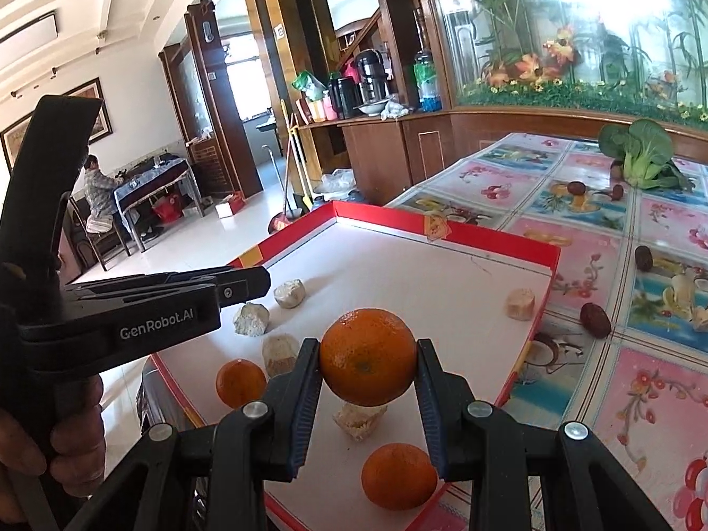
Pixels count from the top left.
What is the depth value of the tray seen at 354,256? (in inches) 12.6
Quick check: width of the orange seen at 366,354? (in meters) 0.033
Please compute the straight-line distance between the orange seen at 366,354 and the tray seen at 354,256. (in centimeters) 22.2
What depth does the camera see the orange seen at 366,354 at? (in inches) 4.0
